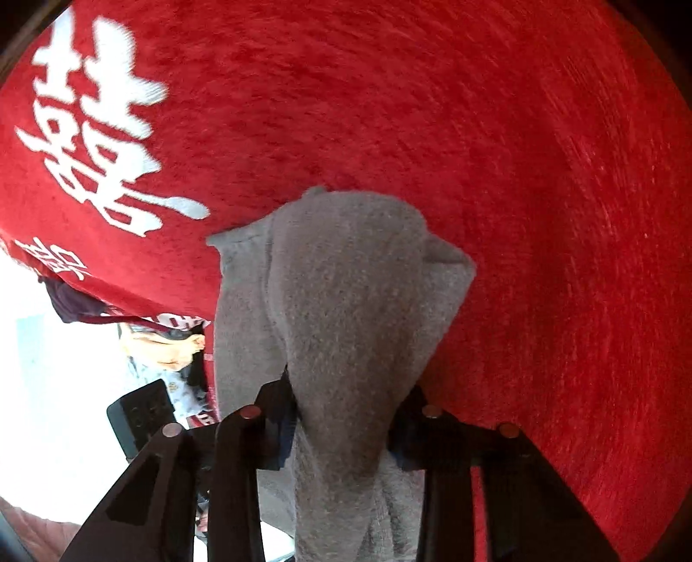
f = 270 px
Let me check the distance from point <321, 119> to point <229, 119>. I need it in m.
0.046 meters.
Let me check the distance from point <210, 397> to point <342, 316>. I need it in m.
1.229 meters.
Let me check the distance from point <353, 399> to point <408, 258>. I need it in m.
0.057 meters.
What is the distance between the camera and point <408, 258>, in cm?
10.1 centimeters.
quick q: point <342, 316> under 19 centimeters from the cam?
Yes.
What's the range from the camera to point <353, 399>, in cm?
9.1 centimeters.
